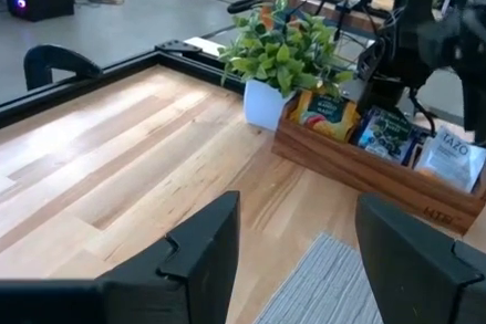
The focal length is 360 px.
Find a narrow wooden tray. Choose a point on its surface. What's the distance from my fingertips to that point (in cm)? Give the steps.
Where the fingertips would meet: pixel (306, 211), depth ≈ 11.0 cm
Narrow wooden tray: pixel (427, 197), depth ≈ 40.2 cm
Ahead = object depth - fingertip depth = 40.2 - 11.0 = 29.2 cm
Right of the fingertips ≈ 16.4 cm
Down from the fingertips ≈ 3.6 cm
Straight-line distance = √(ahead² + right² + down²) = √(29.2² + 16.4² + 3.6²) = 33.7 cm
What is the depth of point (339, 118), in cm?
42.9
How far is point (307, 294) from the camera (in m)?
0.290
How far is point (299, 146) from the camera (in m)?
0.437
